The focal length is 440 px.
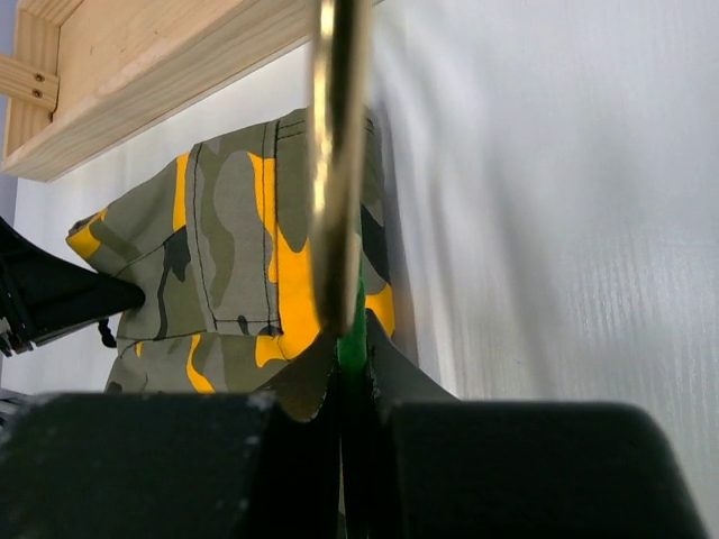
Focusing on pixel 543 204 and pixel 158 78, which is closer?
pixel 543 204

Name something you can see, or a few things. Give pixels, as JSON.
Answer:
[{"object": "hanger", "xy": [337, 168]}]

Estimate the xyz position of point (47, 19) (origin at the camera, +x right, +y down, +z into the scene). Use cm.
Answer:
(-42.7, -34.0, 59.4)

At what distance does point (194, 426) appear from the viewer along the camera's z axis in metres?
0.033

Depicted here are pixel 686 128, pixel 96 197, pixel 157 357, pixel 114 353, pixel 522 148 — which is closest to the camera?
pixel 686 128

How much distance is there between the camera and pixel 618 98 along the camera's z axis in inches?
7.11

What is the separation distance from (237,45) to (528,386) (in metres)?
0.281

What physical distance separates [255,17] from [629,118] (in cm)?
22.2

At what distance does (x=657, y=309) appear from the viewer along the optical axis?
0.167 meters

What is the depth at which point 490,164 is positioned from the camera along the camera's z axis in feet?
0.695

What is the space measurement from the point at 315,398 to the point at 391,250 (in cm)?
16.9

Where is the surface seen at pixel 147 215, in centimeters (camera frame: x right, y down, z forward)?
(-14.6, -3.7, 29.8)

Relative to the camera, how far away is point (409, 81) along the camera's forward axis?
0.799ft

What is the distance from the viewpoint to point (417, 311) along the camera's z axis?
0.754 feet

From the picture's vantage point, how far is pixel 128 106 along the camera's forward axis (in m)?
0.379

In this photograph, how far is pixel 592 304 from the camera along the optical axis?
181mm

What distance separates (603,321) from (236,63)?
0.295 meters

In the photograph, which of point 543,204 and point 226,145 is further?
point 226,145
